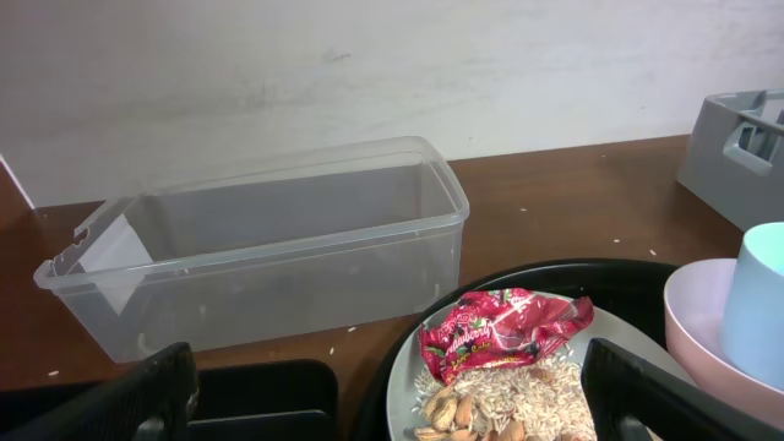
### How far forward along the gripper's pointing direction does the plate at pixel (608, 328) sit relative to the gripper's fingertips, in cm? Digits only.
15.2

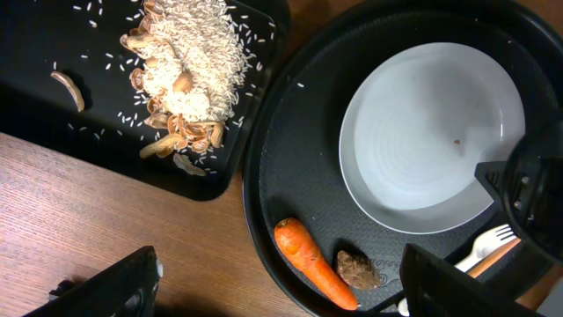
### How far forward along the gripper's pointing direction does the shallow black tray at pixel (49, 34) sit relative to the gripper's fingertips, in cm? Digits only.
20.3

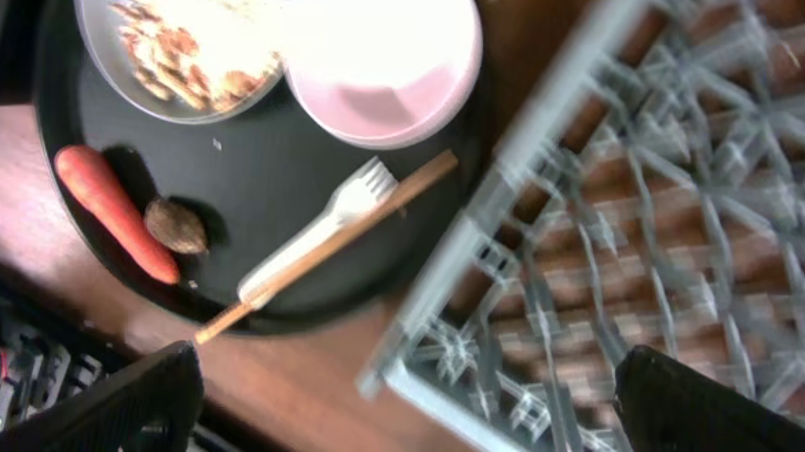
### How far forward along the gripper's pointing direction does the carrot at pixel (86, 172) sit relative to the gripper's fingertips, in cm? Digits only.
25.2

